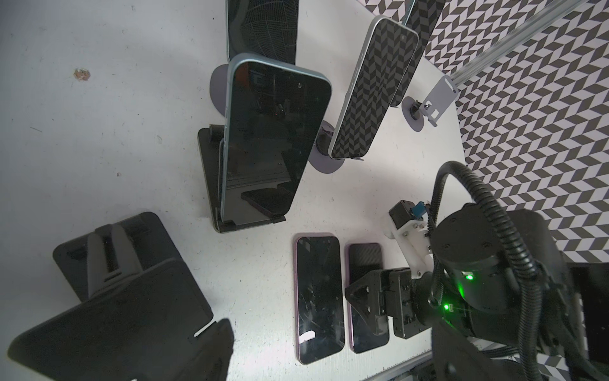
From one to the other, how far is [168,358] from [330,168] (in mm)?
284

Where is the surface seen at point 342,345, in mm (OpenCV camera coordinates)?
(18, 178, 296)

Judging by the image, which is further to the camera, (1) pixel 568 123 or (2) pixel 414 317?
(1) pixel 568 123

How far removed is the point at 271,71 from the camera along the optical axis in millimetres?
128

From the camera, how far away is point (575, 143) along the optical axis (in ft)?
1.66

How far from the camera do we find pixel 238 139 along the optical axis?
151mm

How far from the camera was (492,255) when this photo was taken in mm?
151

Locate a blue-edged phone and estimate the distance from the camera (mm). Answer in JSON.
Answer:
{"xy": [266, 141], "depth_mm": 163}

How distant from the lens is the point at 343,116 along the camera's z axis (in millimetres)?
253

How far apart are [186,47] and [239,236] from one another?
22.8 centimetres

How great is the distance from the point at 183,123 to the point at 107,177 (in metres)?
0.09

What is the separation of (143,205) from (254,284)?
0.14 m

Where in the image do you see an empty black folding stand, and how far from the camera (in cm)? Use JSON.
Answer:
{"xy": [112, 257], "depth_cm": 15.4}

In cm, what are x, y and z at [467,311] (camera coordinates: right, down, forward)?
(12.9, 8.9, 19.9)

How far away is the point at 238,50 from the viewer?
21.1 cm

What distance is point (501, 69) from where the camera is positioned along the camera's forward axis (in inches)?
25.54

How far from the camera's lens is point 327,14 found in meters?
0.43

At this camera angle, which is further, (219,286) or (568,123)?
(568,123)

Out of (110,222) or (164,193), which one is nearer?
(110,222)

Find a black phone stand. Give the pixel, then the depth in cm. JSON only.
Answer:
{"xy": [208, 171], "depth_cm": 24.0}
